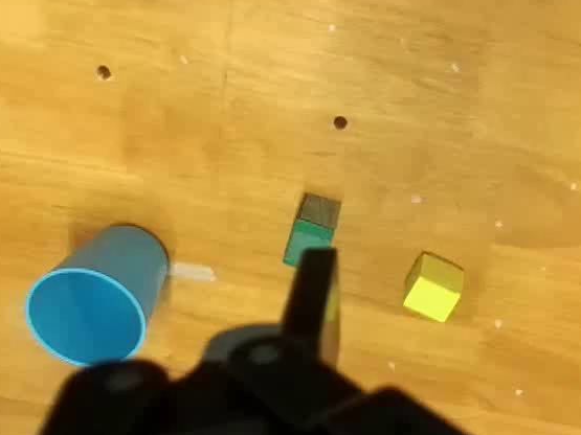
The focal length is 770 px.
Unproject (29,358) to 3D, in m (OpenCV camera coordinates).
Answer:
(-0.208, 0.115, 0.670)

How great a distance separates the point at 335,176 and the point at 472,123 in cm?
10.3

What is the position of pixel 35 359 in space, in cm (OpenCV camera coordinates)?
(-20.4, 11.6, 67.0)

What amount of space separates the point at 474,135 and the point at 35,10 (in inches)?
11.73

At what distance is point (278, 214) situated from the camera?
564 millimetres

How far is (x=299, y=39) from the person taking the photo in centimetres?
50.4

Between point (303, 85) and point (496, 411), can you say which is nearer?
point (303, 85)

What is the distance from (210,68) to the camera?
0.525m

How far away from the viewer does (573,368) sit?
0.579m

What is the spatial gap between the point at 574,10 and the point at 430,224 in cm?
17.6

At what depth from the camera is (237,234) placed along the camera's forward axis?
1.898 feet

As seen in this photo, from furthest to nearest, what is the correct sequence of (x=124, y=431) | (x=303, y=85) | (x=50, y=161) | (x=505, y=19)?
1. (x=50, y=161)
2. (x=303, y=85)
3. (x=505, y=19)
4. (x=124, y=431)

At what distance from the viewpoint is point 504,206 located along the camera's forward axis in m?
0.527

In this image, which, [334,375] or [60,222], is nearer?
[334,375]

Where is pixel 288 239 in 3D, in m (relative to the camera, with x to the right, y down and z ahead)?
(0.000, 0.016, 0.566)

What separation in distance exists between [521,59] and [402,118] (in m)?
0.088

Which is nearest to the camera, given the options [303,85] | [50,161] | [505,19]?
[505,19]

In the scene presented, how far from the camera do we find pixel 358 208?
0.550 metres

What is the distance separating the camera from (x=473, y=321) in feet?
1.888

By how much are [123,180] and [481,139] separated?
25.7cm

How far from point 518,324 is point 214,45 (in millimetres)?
300

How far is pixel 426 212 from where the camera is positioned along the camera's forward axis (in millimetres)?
542

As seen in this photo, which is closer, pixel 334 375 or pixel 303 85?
pixel 334 375
